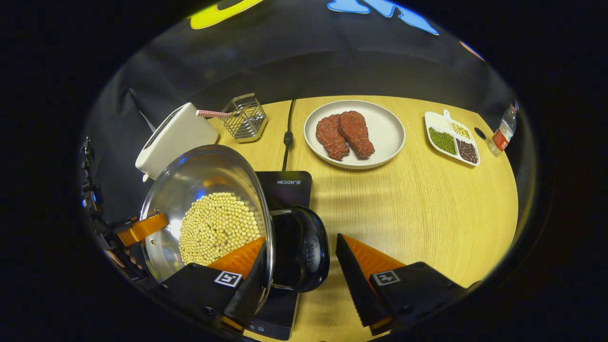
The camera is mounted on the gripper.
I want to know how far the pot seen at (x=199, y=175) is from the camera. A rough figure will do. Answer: around 0.20 m
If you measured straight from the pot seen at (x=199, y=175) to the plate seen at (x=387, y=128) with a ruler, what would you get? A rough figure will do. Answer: around 0.38 m
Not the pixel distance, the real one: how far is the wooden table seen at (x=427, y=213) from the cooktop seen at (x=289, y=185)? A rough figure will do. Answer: around 0.23 m
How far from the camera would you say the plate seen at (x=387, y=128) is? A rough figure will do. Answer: around 0.28 m
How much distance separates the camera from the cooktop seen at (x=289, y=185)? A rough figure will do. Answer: around 0.20 m
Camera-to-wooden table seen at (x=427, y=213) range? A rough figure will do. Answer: around 0.18 m
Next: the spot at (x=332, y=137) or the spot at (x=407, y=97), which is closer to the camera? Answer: the spot at (x=332, y=137)
